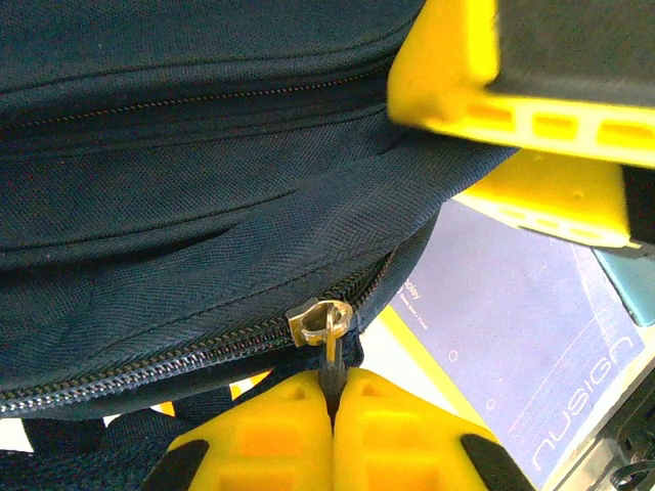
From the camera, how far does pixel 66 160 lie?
0.12 metres

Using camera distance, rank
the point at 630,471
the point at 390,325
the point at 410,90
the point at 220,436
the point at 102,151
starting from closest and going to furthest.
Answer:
the point at 220,436 → the point at 410,90 → the point at 102,151 → the point at 390,325 → the point at 630,471

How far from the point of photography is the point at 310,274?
10.4 centimetres

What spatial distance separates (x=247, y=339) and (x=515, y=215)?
95mm

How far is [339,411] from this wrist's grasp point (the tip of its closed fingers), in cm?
2.2

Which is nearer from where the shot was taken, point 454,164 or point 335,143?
point 454,164

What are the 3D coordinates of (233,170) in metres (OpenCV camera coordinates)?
(-0.031, -0.024, 0.131)

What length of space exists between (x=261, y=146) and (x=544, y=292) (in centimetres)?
23.2

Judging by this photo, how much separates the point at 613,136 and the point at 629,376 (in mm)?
339

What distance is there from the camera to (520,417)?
27.1cm

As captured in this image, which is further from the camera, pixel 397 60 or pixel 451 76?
pixel 397 60

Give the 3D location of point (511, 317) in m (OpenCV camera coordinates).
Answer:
(0.120, 0.049, 0.264)

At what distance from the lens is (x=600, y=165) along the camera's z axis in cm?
12.4

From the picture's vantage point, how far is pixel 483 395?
257mm

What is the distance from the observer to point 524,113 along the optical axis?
67mm

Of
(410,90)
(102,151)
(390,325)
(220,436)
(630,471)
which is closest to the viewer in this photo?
(220,436)

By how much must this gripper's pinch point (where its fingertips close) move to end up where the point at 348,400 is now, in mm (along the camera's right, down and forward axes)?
(2, -5, -18)

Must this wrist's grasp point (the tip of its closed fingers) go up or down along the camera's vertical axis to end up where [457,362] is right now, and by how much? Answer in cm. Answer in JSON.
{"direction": "down", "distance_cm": 3.9}

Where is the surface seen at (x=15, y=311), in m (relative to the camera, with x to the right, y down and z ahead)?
(-0.094, 0.021, 0.120)

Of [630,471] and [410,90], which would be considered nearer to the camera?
[410,90]

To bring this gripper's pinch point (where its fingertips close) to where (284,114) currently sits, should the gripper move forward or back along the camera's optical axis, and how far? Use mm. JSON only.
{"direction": "forward", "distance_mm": 40}

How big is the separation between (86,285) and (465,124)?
0.12 metres

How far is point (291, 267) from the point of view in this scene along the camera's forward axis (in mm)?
103

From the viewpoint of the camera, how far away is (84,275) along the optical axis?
125 millimetres

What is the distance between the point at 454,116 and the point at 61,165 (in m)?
0.12

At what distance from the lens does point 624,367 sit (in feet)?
1.02
